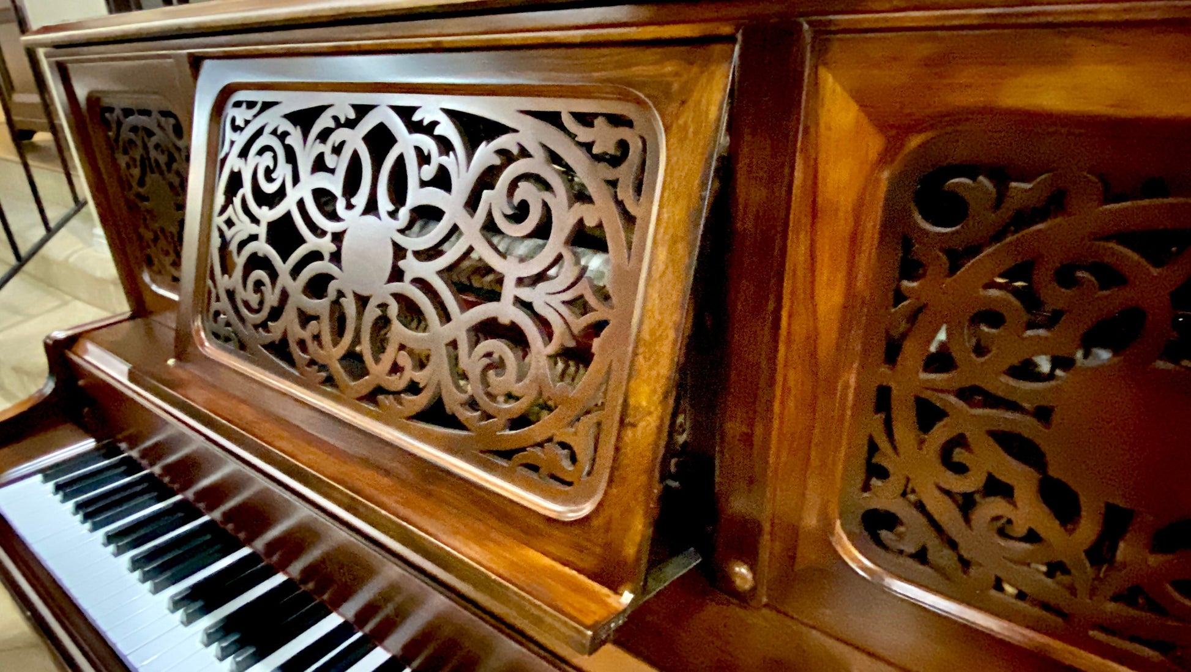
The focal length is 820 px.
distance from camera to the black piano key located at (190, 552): 69.4 centimetres.
